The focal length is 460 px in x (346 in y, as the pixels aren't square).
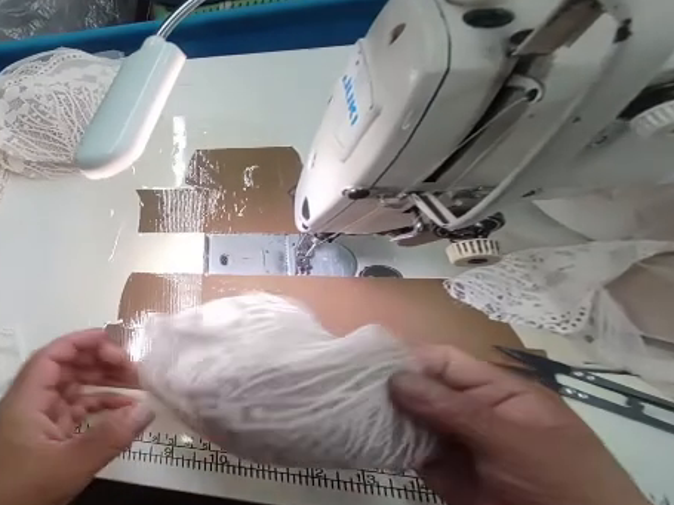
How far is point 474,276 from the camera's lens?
0.41 m

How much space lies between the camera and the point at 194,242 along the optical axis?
14.90 inches

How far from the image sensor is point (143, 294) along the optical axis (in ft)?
1.11

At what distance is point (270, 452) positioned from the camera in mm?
234

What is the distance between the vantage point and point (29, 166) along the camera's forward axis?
0.37m

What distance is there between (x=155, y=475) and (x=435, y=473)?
13.7cm

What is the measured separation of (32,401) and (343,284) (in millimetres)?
251

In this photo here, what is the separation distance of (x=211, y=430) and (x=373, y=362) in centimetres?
8.6

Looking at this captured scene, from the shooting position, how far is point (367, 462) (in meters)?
0.24

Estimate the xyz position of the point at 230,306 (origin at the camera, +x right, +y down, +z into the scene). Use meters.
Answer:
(-0.045, 0.036, 0.253)

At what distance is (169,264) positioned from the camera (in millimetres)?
360

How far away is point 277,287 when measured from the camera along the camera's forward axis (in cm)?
37.6

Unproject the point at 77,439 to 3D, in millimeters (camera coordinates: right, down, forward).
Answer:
(-101, 114, 187)

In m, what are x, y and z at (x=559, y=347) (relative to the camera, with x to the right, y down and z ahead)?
(0.116, 0.078, 0.397)

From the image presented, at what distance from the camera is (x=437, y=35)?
0.20 m
